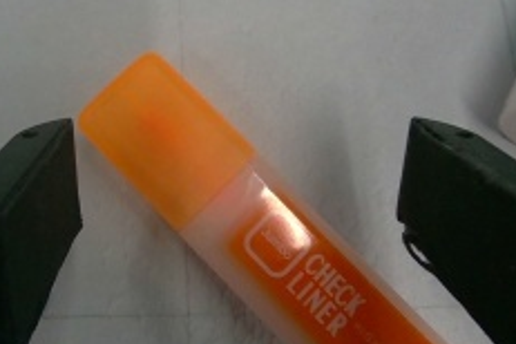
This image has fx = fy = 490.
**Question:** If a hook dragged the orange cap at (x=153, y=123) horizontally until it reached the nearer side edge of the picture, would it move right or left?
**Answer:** left

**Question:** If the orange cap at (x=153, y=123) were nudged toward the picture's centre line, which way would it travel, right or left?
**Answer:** right

